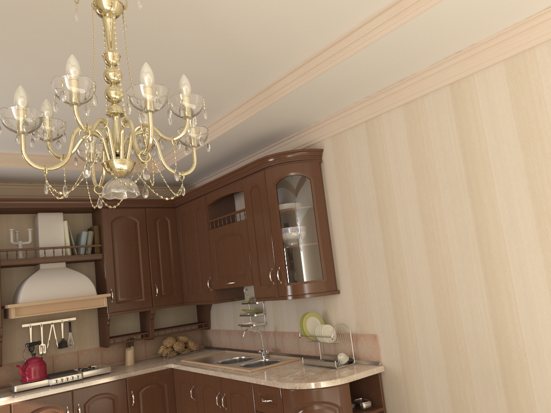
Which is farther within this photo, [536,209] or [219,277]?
[219,277]

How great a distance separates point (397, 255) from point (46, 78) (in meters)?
2.19

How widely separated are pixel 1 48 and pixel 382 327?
8.33ft

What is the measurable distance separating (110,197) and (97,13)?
529 millimetres

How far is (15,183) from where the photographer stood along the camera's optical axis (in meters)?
4.09

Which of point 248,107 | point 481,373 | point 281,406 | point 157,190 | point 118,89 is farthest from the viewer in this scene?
point 157,190

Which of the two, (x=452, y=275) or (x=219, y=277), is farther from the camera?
(x=219, y=277)

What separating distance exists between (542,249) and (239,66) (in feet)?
5.81

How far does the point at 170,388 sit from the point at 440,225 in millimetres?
2648

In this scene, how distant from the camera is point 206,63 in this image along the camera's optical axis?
99.2 inches

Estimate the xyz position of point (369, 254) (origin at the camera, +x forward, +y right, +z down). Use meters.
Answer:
(3.06, 0.60, 0.31)

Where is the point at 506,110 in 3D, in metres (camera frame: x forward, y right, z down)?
(2.35, 1.14, -0.47)

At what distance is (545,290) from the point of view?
2.20 metres

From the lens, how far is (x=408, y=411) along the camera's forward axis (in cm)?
282

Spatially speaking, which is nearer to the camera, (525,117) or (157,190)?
(525,117)

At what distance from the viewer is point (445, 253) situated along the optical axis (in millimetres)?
2624

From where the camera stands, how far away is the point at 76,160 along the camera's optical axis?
1458mm

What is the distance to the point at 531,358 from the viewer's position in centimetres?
226

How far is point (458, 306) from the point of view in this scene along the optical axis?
256 cm

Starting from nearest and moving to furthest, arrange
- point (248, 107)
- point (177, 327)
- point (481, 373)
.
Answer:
point (481, 373) → point (248, 107) → point (177, 327)

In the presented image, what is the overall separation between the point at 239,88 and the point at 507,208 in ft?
5.37

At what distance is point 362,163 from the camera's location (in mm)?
3108

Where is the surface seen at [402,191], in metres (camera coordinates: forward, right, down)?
(2.85, 0.76, -0.09)
